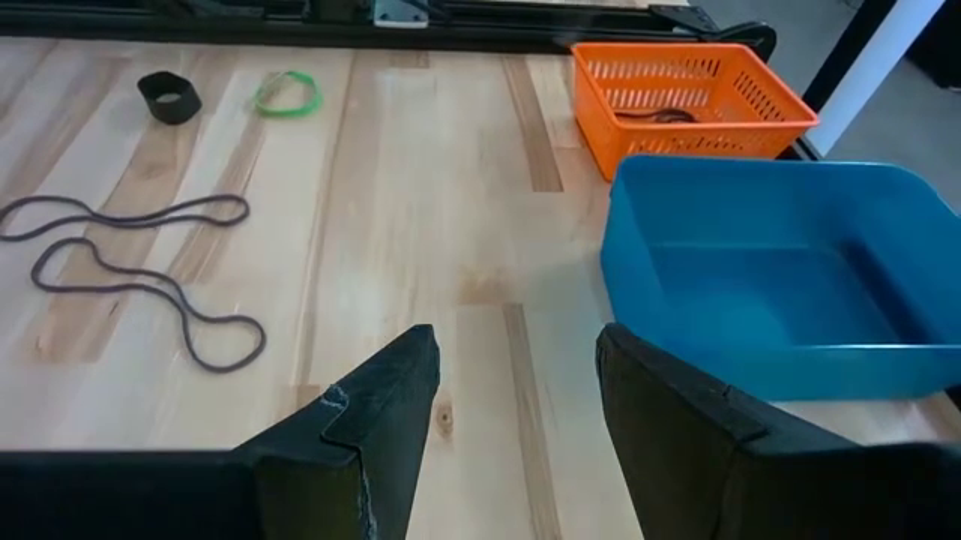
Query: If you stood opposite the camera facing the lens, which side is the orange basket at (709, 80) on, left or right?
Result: left
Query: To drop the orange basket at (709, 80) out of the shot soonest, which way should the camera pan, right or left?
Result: left
